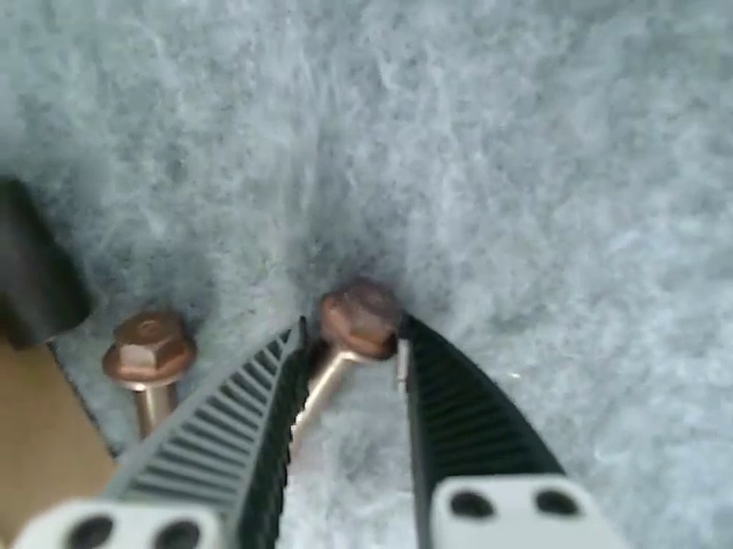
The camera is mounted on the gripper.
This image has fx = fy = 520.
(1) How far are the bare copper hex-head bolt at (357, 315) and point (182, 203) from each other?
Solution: My estimate is 4.1 cm.
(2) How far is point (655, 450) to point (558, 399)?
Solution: It comes to 3.0 cm.
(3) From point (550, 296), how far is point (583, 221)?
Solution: roughly 1.7 cm
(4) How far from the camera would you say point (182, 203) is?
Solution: Roughly 10.1 cm.
